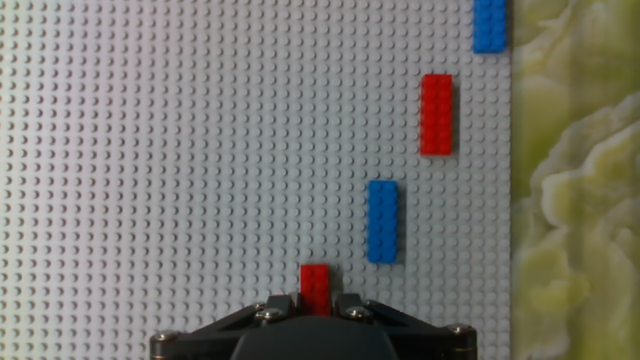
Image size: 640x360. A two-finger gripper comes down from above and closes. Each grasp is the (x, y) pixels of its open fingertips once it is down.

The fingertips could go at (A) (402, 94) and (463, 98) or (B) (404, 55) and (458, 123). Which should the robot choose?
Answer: A

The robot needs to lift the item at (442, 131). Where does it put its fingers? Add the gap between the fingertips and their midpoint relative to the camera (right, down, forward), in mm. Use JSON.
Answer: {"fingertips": [[401, 116], [464, 117]], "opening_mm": 38, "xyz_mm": [66, -35, 272]}

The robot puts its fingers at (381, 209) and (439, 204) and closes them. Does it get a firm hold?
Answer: No

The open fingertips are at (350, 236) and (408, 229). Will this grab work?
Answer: Yes

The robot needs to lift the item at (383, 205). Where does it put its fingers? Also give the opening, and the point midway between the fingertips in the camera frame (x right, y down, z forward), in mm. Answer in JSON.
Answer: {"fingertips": [[347, 220], [411, 220]], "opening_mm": 38, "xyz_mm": [34, 26, 267]}

